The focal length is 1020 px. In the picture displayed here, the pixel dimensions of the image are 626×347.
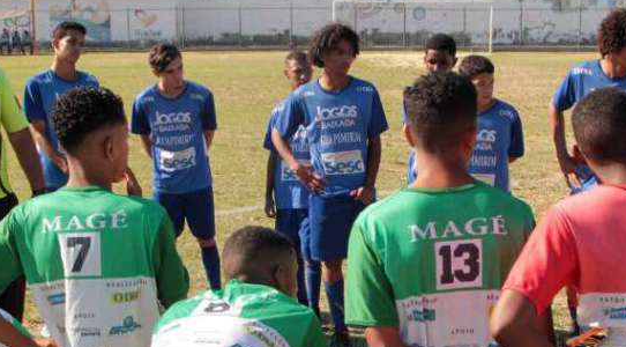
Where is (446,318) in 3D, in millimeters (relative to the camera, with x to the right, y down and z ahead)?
(428, 466, 3265)

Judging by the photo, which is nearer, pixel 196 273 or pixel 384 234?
pixel 384 234

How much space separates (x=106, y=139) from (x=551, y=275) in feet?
5.61

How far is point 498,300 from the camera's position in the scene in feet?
10.5

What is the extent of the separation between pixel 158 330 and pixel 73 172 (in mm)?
837

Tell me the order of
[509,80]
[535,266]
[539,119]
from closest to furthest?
[535,266] → [539,119] → [509,80]

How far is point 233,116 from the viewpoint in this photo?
22.6 m

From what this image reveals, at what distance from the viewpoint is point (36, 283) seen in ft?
12.0

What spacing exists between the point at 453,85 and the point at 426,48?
4758mm

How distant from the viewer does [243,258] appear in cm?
341

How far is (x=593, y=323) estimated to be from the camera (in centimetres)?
316

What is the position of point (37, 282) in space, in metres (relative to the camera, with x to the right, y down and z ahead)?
(-0.99, 0.39, 3.65)

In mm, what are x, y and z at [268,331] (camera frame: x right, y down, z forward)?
(-140, 496, 3197)

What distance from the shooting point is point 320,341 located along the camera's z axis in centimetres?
339

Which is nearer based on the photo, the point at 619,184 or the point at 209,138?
the point at 619,184

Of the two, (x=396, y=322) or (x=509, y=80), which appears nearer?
(x=396, y=322)

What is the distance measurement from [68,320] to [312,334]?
0.92 meters

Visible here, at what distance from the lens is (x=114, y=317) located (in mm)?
3637

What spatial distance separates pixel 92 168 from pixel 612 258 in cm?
188

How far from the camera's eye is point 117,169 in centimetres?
382

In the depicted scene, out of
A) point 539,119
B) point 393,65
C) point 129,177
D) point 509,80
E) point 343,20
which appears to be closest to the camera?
point 129,177

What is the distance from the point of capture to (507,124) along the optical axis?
7.65m

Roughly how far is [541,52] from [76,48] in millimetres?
46707
